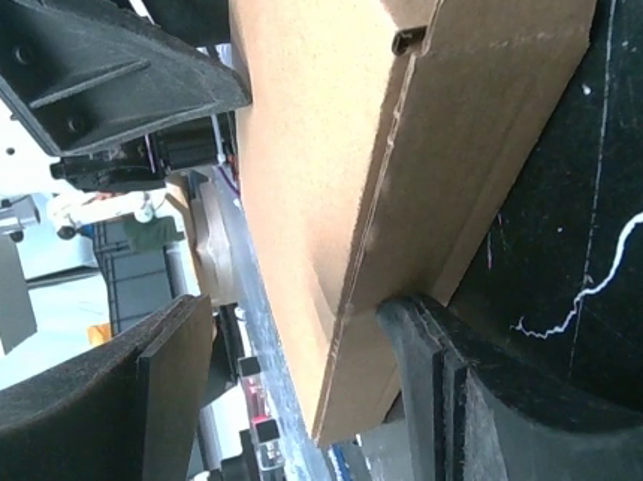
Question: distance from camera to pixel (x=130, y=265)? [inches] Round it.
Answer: 112 in

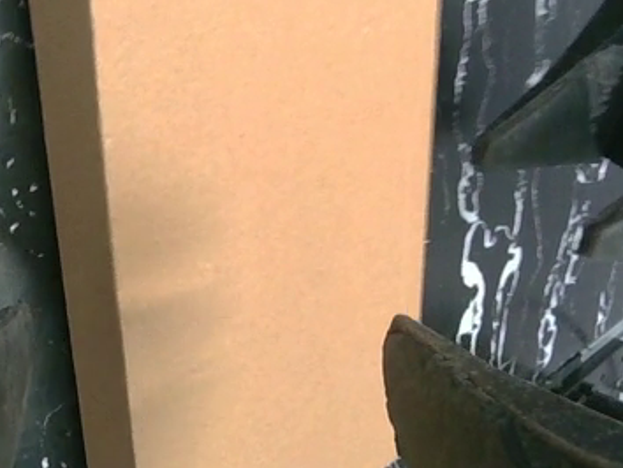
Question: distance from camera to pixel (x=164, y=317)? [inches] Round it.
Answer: 7 in

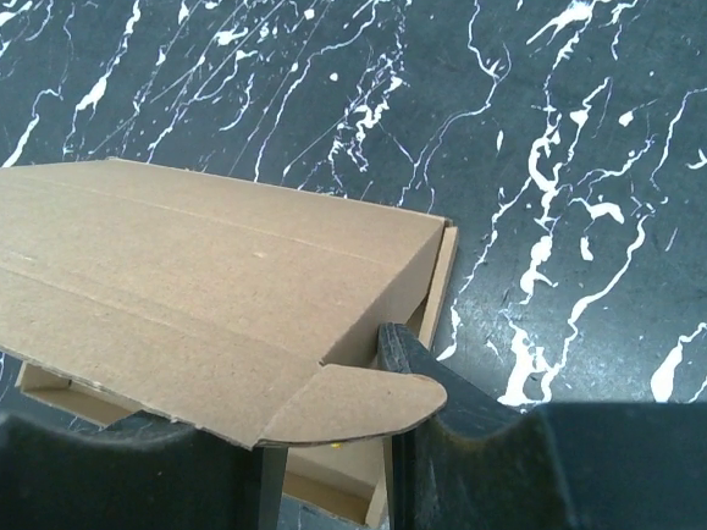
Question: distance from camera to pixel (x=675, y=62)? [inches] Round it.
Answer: 9 in

